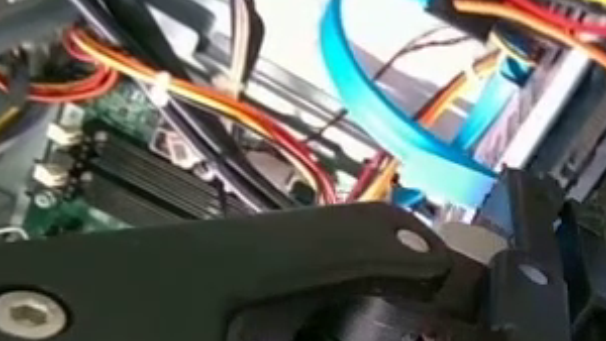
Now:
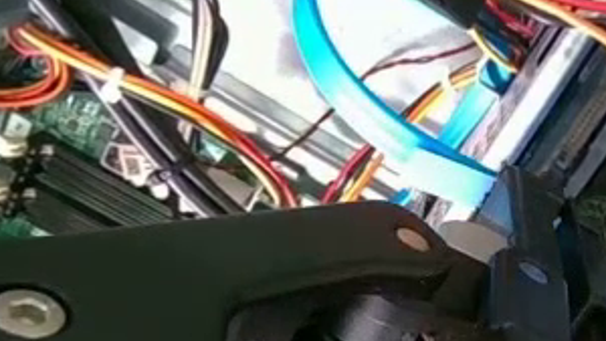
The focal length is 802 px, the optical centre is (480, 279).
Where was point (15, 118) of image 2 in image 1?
[70, 107]
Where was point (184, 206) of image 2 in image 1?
[228, 187]
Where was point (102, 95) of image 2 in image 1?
[148, 94]
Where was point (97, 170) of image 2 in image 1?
[147, 154]
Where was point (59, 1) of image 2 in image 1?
[107, 9]
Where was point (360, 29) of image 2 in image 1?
[389, 12]
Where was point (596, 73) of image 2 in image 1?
[604, 81]
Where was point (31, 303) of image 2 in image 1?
on the gripper
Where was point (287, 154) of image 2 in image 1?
[323, 133]
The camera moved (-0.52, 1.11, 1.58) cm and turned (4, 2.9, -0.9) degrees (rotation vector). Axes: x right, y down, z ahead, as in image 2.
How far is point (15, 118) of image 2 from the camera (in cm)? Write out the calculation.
In image 1: (70, 107)
Lens distortion: small
Corrected for the turn = (70, 107) rotated by (-4, -2.9, 0.9) degrees = (26, 154)
Disparity in y = 154 - 118 = 36 px
Pixels from centre = 154 - 279 = -125 px
Depth = (focal length * move down - pixels from centre * move ahead) / disparity = (802 * 1.11 - (-125) * 1.58) / 36 = (890.22 - (-197.5)) / 36 = 1087.72 / 36 = 30.2 cm
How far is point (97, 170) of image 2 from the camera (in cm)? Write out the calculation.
In image 1: (147, 154)
Lens distortion: small
Corrected for the turn = (147, 154) rotated by (-4, -2.9, 0.9) degrees = (103, 203)
Disparity in y = 203 - 170 = 33 px
Pixels from centre = 203 - 279 = -76 px
Depth = (focal length * move down - pixels from centre * move ahead) / disparity = (802 * 1.11 - (-76) * 1.58) / 33 = (890.22 - (-120.08)) / 33 = 1010.3 / 33 = 30.6 cm
